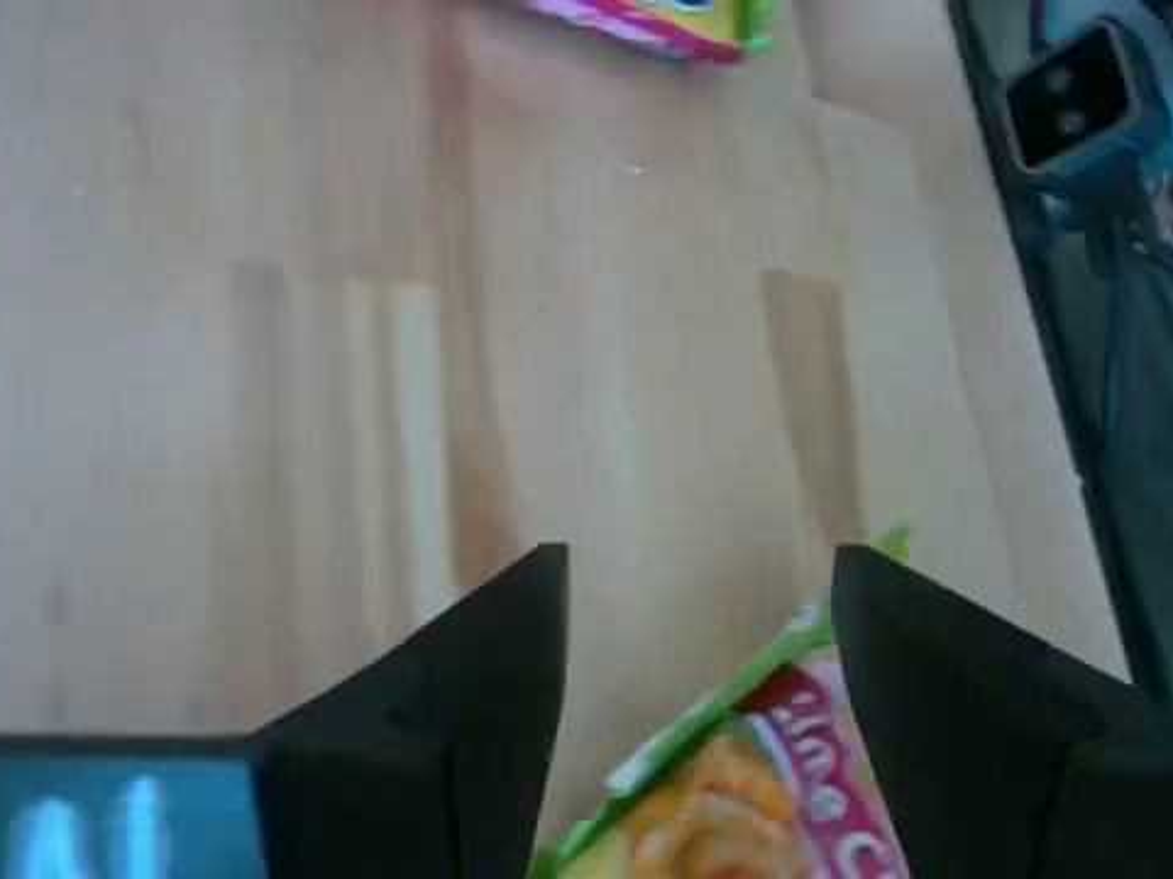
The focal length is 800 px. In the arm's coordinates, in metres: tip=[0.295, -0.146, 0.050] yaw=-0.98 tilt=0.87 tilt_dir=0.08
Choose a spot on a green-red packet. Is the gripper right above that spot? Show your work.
Green-red packet: at (763, 780)
Where the gripper would land: (536, 642)
Offset right in the image ~ 0.032 m
Offset up in the image ~ -0.026 m
Image right, in the arm's axes = (cos(yaw), sin(yaw)) = (cos(-0.98), sin(-0.98)) = (0.557, -0.830)
Image up, in the arm's axes = (-sin(yaw), cos(yaw)) = (0.830, 0.557)
Move = offset right * image right + offset up * image up = 0.032 * (0.557, -0.830) + (-0.026) * (0.830, 0.557) = (-0.004, -0.041) m
New position = tip + move = (0.295, -0.146) + (-0.004, -0.041) = (0.291, -0.187) m
Distance to move = sqrt((-0.004)**2 + (-0.041)**2) = 0.041 m
Lined up (within 0.02 m)? 0.041 >= 0.02, so no
